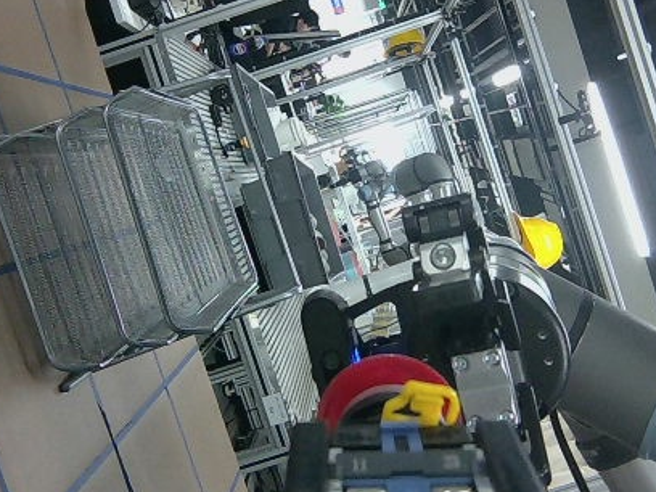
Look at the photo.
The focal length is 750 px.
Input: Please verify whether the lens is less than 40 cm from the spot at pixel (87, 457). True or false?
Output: False
